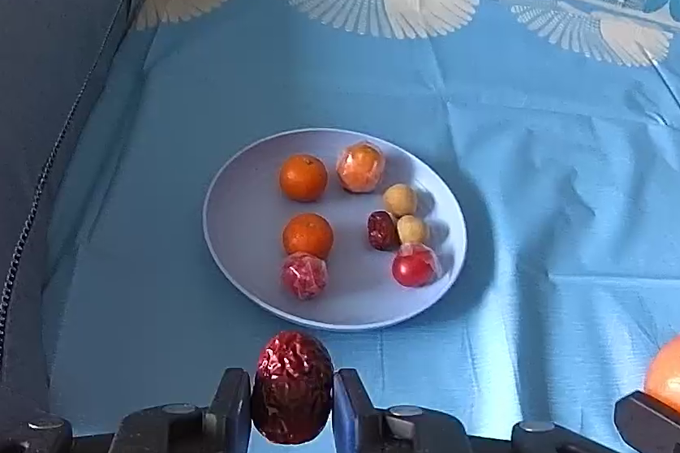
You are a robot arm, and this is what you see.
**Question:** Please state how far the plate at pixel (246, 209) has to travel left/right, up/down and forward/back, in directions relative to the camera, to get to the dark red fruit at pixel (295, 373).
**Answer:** right: 36mm, down: 52mm and back: 304mm

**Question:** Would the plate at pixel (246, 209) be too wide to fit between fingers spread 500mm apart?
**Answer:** no

